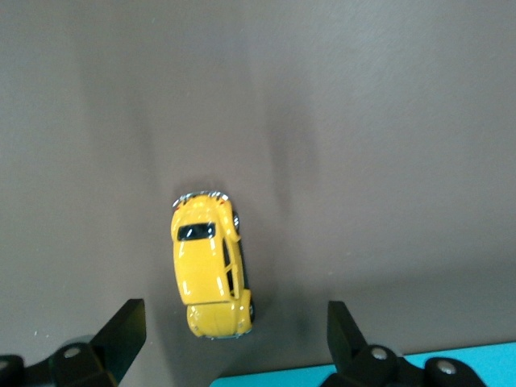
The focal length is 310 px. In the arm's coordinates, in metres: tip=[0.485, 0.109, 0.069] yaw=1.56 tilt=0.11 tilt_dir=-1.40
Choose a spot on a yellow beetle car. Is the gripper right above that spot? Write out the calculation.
Yellow beetle car: pixel (208, 264)
Spot straight below the gripper: (256, 258)
Gap right in the image: about -0.028 m
Gap up in the image: about 0.008 m
Image right, in the arm's axes = (cos(yaw), sin(yaw)) = (cos(1.56), sin(1.56)) = (0.011, 1.000)
Image up, in the arm's axes = (-sin(yaw), cos(yaw)) = (-1.000, 0.011)
Move = gap right * image right + gap up * image up = -0.028 * (0.011, 1.000) + 0.008 * (-1.000, 0.011) = (-0.008, -0.028) m
New position = tip + move = (0.485, 0.109) + (-0.008, -0.028) = (0.477, 0.081) m
Distance to move = sqrt((-0.008)^2 + (-0.028)^2) = 0.029 m
Lined up (within 0.02 m)? 0.029 >= 0.02, so no
